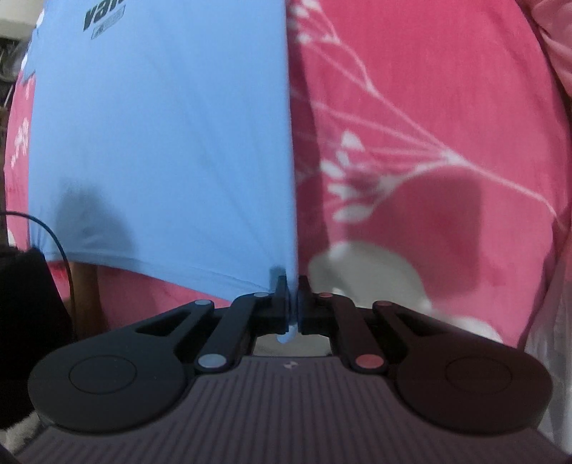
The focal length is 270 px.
Query: 200 millimetres — is the surface at x=446, y=151 closer than that to the camera? Return a boolean.
Result: True
Query: Tell me the distance from the viewpoint to the surface at x=342, y=71. In mm, please. A rough figure will do. Number only.
Result: 140
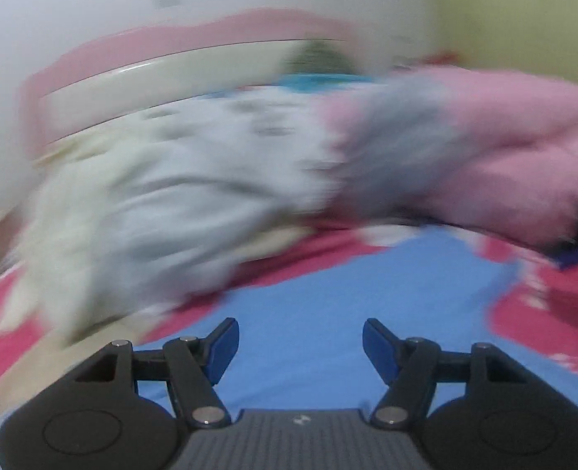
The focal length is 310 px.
Query: 300 millimetres — is the surface at x=210, y=109 closer than that to the camera? Return a boolean.
Result: False
Query: Tell me the distance from the viewpoint to the surface at x=485, y=212. In mm, please. A rough figure will do. Number only.
Result: 370
